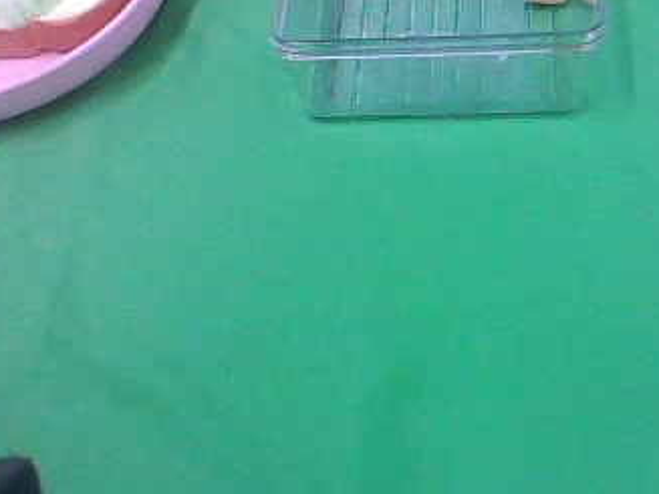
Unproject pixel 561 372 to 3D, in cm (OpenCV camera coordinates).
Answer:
(8.1, 4.4, 35.0)

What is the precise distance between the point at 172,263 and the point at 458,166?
0.121 meters

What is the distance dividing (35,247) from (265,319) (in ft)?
0.342

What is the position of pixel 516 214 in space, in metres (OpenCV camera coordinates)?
(0.073, -0.013, 0.391)

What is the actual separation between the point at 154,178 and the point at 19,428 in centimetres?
11.6

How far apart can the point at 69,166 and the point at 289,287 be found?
0.119 meters

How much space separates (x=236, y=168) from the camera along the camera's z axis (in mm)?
425

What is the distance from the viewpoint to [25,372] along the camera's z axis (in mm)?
383

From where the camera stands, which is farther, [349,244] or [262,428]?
[349,244]

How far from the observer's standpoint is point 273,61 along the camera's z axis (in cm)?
45.8

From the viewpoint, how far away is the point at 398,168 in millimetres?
412

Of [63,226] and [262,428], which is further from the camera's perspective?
[63,226]

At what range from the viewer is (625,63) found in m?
0.427

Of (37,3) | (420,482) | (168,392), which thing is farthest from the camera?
(37,3)

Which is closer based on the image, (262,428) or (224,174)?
(262,428)

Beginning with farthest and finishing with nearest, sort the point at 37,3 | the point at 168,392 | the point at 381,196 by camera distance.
the point at 37,3
the point at 381,196
the point at 168,392

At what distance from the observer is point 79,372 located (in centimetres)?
38.0

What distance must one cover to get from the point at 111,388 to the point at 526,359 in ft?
0.495

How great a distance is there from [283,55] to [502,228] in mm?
110

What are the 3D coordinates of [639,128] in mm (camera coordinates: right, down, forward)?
(127, -49, 406)

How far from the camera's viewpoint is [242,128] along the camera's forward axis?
437mm

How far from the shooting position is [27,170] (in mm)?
441

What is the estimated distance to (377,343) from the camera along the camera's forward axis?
14.45 inches
